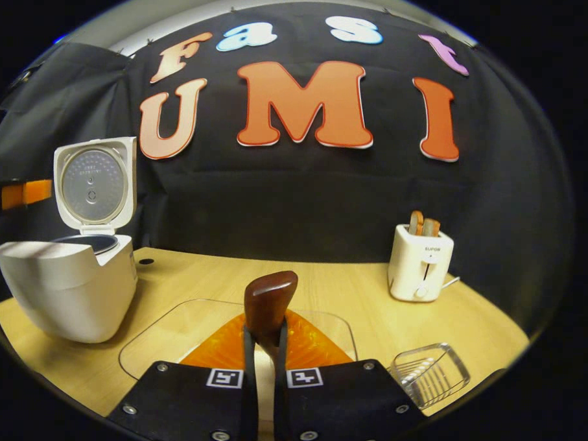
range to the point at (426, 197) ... 51.6 centimeters.
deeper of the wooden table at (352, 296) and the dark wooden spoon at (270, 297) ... The wooden table.
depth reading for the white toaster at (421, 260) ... 36.3 centimeters.
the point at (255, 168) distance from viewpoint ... 53.2 centimeters.
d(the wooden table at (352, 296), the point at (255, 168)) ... 43.7 centimeters.
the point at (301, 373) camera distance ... 6.3 centimeters.
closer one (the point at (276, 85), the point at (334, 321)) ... The point at (334, 321).
